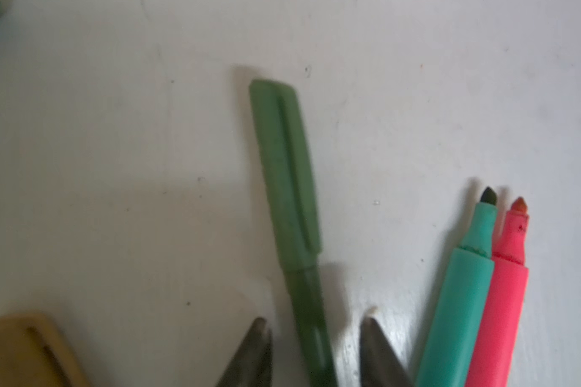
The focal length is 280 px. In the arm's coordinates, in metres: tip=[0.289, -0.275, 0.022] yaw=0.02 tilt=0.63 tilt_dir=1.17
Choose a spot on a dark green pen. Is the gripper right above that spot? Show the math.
Dark green pen: at (310, 329)
Where the gripper would land: (315, 331)
Error right in the image: about -0.001 m
Error up in the image: about 0.001 m
Image right, in the arm's axes = (cos(yaw), sin(yaw)) = (cos(0.02), sin(0.02)) = (1.000, 0.020)
Image up, in the arm's axes = (-sin(yaw), cos(yaw)) = (-0.020, 1.000)
Move = error right * image right + error up * image up = -0.001 * (1.000, 0.020) + 0.001 * (-0.020, 1.000) = (-0.001, 0.001) m
Target = tip + move = (0.289, -0.275) + (-0.001, 0.001) = (0.288, -0.274) m
Distance to move = sqrt((-0.001)^2 + 0.001^2) = 0.001 m
Lined up (within 0.02 m)? 0.001 < 0.02, so yes
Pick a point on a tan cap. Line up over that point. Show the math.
Tan cap: at (24, 363)
Where the gripper would land: (315, 331)
Error right in the image: about -0.080 m
Error up in the image: about 0.002 m
Image right, in the arm's axes = (cos(yaw), sin(yaw)) = (cos(0.02), sin(0.02)) = (1.000, 0.020)
Image up, in the arm's axes = (-sin(yaw), cos(yaw)) = (-0.020, 1.000)
Move = error right * image right + error up * image up = -0.080 * (1.000, 0.020) + 0.002 * (-0.020, 1.000) = (-0.080, 0.000) m
Target = tip + move = (0.289, -0.275) + (-0.080, 0.000) = (0.209, -0.275) m
Distance to move = sqrt((-0.080)^2 + 0.000^2) = 0.080 m
Lined up already (within 0.02 m)? 0.080 >= 0.02, so no
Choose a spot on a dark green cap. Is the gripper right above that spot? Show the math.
Dark green cap: at (286, 170)
Where the gripper would land: (315, 331)
Error right in the image: about -0.010 m
Error up in the image: about 0.051 m
Image right, in the arm's axes = (cos(yaw), sin(yaw)) = (cos(0.02), sin(0.02)) = (1.000, 0.020)
Image up, in the arm's axes = (-sin(yaw), cos(yaw)) = (-0.020, 1.000)
Move = error right * image right + error up * image up = -0.010 * (1.000, 0.020) + 0.051 * (-0.020, 1.000) = (-0.011, 0.051) m
Target = tip + move = (0.289, -0.275) + (-0.011, 0.051) = (0.278, -0.224) m
Distance to move = sqrt((-0.011)^2 + 0.051^2) = 0.052 m
Lined up (within 0.02 m)? 0.052 >= 0.02, so no
